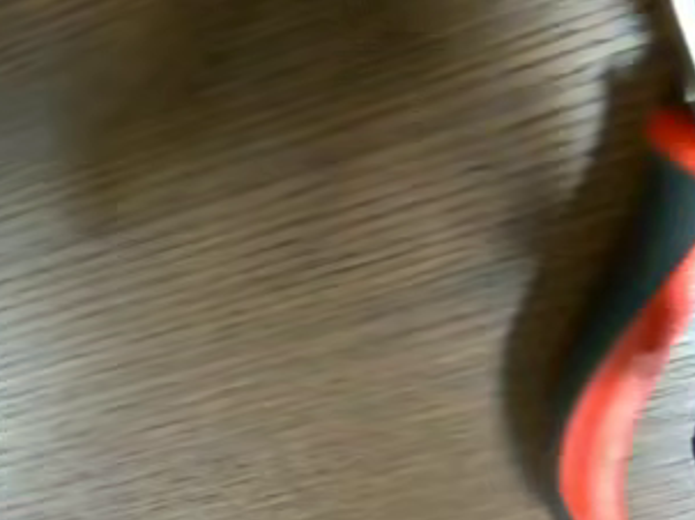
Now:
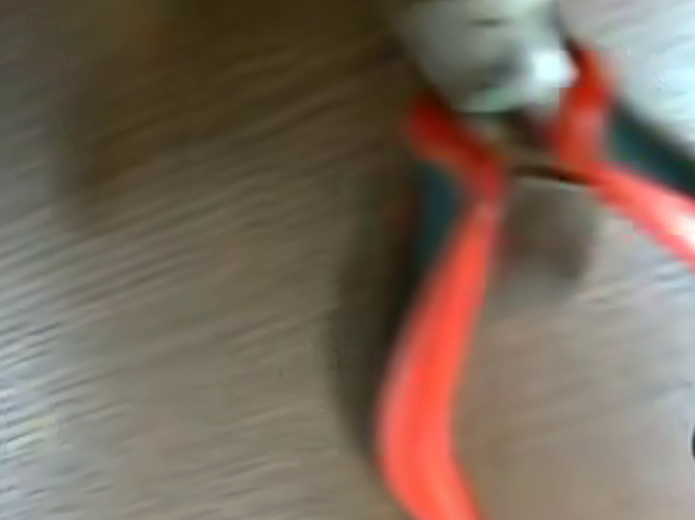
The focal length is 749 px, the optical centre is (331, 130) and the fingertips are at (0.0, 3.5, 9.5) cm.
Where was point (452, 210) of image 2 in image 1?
[688, 220]
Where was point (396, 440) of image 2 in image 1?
[571, 449]
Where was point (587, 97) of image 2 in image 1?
out of view
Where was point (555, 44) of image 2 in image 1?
out of view
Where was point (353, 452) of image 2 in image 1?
[506, 456]
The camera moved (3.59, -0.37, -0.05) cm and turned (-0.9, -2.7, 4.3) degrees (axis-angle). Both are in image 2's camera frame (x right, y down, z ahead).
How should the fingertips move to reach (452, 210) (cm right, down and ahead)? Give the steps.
Same point in image 1: (688, 220)
Lens distortion: small
With the camera's turn undone = (688, 220) rotated by (0.9, 2.7, -4.3) degrees = (737, 181)
Disparity in x = 737 − 452 = 285 px
Pixels from centre = 737 − 331 = 406 px
Depth = (focal length × move right − pixels from centre × move ahead) / disparity = (749 × 3.59 − 406 × (-0.05)) / 285 = (2688.91 − (-20.3)) / 285 = 2709.21 / 285 = 9.5 cm
Right of the camera = (x − centre x) × depth / focal length = (452 − 331) × 9.5 / 749 = 1.5 cm
Down from the camera = (y − centre y) × depth / focal length = (210 − 130) × 9.5 / 749 = 1.0 cm
Offset = (right, down, depth) − fingertips = (1.5, 1.0, 9.5) − (0.0, 3.5, 9.5) = (1.5, -2.5, 0.0) cm
Would the fingertips close on that exact spot? no
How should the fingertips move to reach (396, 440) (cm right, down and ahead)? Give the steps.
Same point in image 1: (571, 449)
Lens distortion: small
With the camera's turn undone = (571, 449) rotated by (0.9, 2.7, -4.3) degrees = (632, 420)
Disparity in x = 632 − 396 = 236 px
Pixels from centre = 632 − 331 = 301 px
Depth = (focal length × move right − pixels from centre × move ahead) / disparity = (749 × 3.59 − 301 × (-0.05)) / 236 = (2688.91 − (-15.05)) / 236 = 2703.96 / 236 = 11.5 cm
Right of the camera = (x − centre x) × depth / focal length = (396 − 331) × 11.5 / 749 = 1.0 cm
Down from the camera = (y − centre y) × depth / focal length = (440 − 130) × 11.5 / 749 = 4.8 cm
Offset = (right, down, depth) − fingertips = (1.0, 4.8, 11.5) − (0.0, 3.5, 9.5) = (1.0, 1.3, 2.0) cm
Would the fingertips close on that exact spot? no
